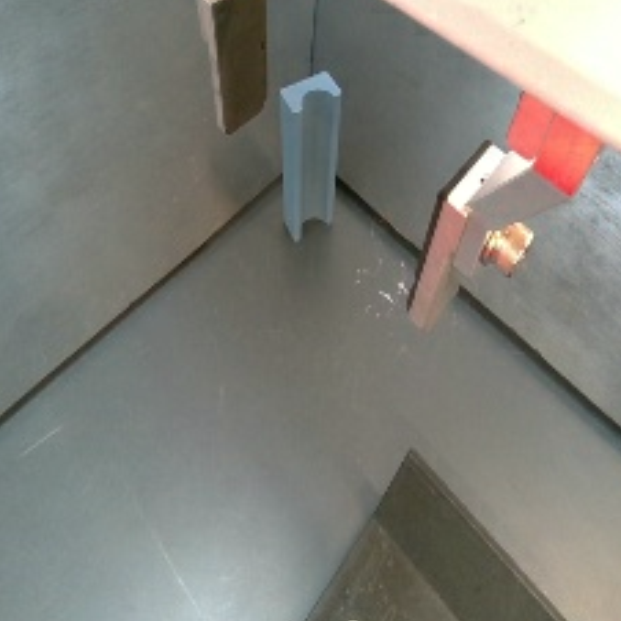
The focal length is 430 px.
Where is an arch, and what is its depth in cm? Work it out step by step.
Location: (311, 155)
Endpoints: (284, 156), (336, 156)
Size in pixels = 336 − 284 = 52 px
Real size ≈ 4.1 cm
Depth = focal length × real size ÷ size in pixels = 430 × 4.1 ÷ 52 = 33.9 cm
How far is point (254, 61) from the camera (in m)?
0.12
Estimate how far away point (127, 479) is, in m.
0.28
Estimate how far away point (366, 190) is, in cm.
37.8
